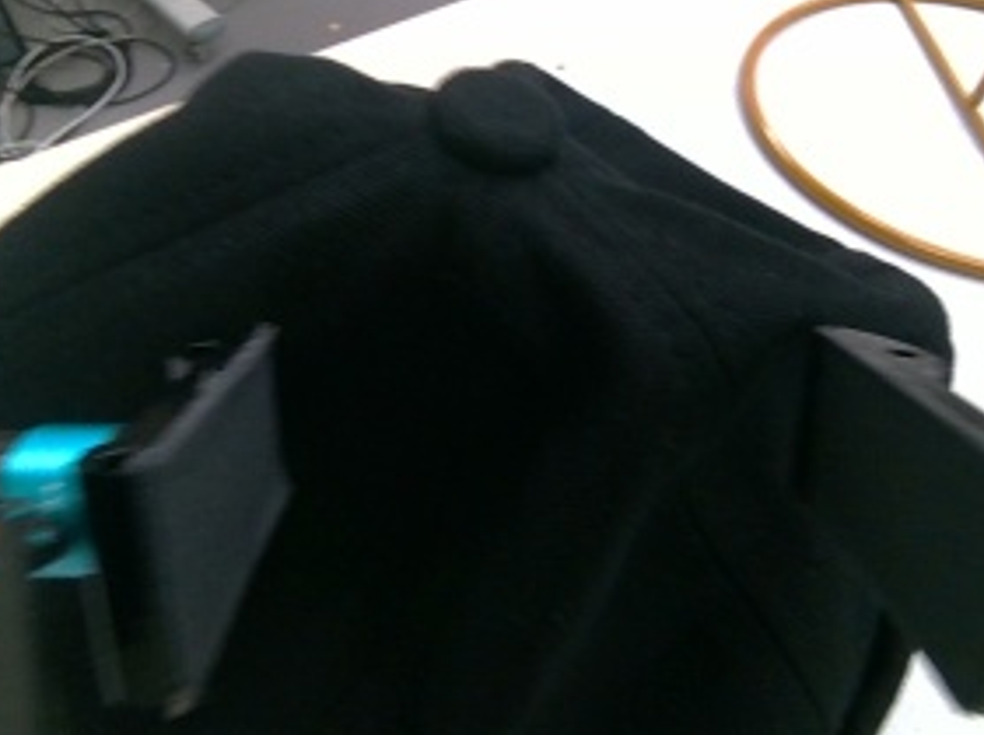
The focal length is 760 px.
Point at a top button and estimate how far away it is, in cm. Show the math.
Location: (495, 117)
Endpoints: (436, 91), (555, 150)
Size in pixels = sqrt((555 - 436)**2 + (150 - 91)**2) = 133 px
Physical size ~ 1.6 cm
Depth = focal length * physical size / size in pixels = 760 * 1.6 / 133 = 9.1 cm
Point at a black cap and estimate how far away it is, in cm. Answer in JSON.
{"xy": [555, 586], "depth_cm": 9.1}
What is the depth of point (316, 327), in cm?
9.1
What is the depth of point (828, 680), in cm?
10.7
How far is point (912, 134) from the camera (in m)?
0.259
